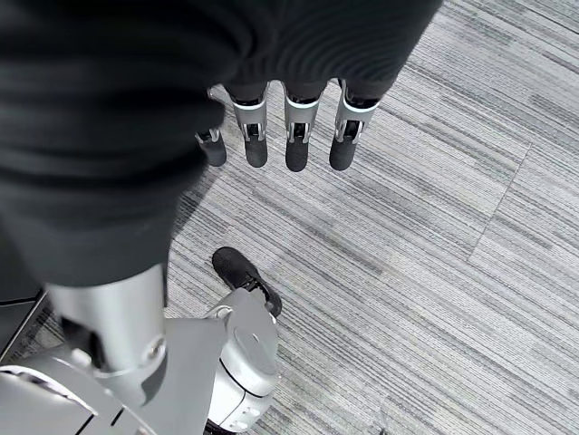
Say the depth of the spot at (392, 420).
542 mm
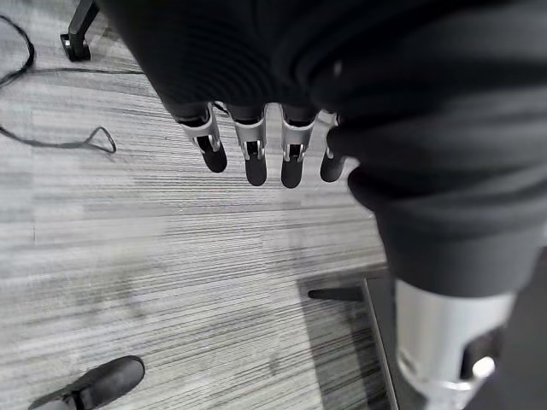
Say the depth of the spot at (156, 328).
548 mm
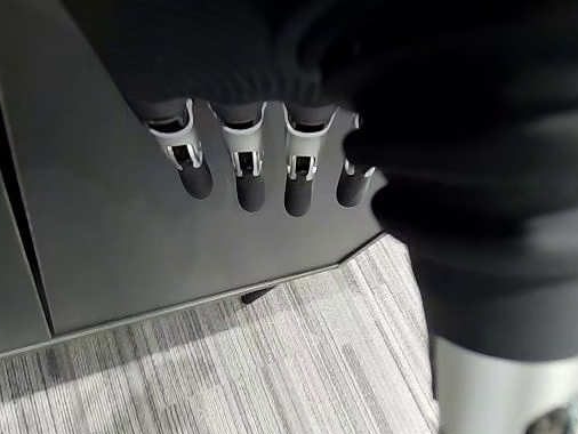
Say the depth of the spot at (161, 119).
113 mm
